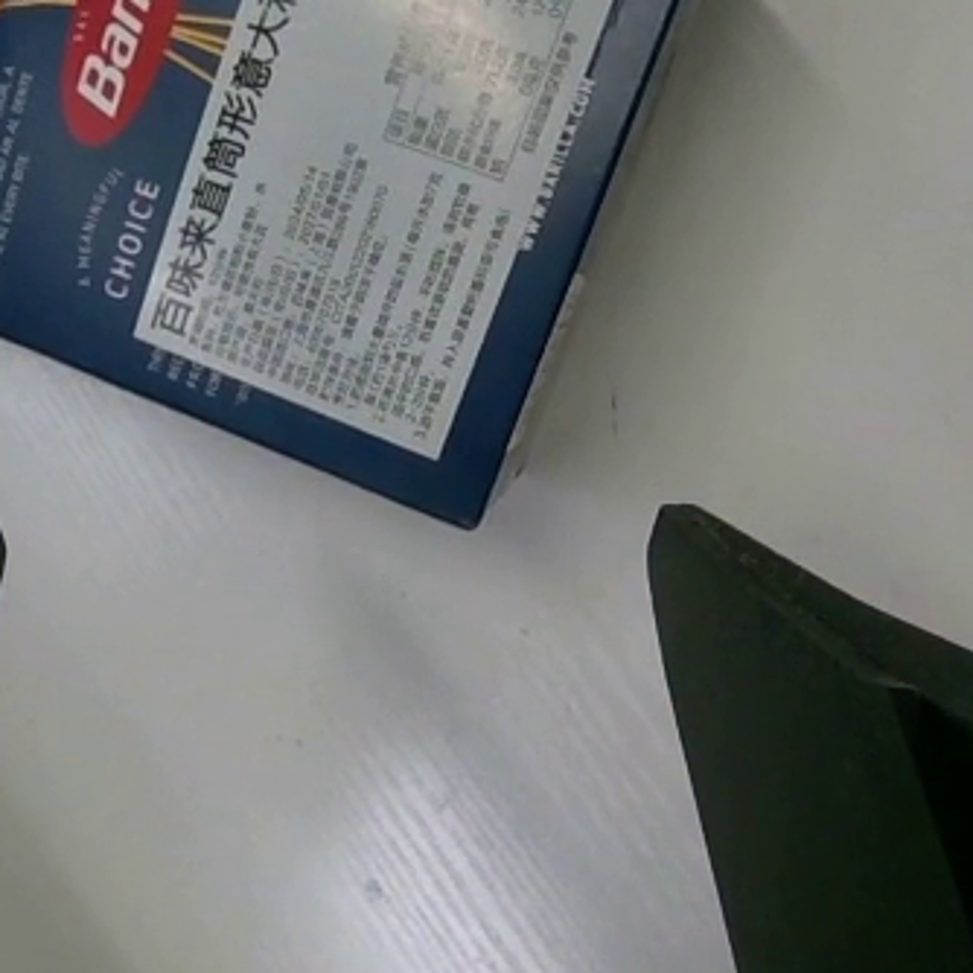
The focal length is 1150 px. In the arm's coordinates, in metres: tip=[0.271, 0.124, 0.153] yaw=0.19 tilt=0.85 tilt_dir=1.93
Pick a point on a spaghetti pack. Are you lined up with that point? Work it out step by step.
Spaghetti pack: at (205, 39)
Where the gripper would land if lowered vertically: (402, 469)
Gap right in the picture: about -0.038 m
Gap up in the picture: about 0.082 m
Picture right, in the arm's axes = (cos(yaw), sin(yaw)) = (cos(0.19), sin(0.19)) = (0.982, 0.189)
Picture up, in the arm's axes = (-sin(yaw), cos(yaw)) = (-0.189, 0.982)
Move = gap right * picture right + gap up * picture up = -0.038 * (0.982, 0.189) + 0.082 * (-0.189, 0.982) = (-0.053, 0.073) m
Target = tip + move = (0.271, 0.124) + (-0.053, 0.073) = (0.218, 0.197) m
Length of the move = sqrt((-0.053)^2 + 0.073^2) = 0.090 m
Lined up (within 0.02 m)? 0.090 >= 0.02, so no
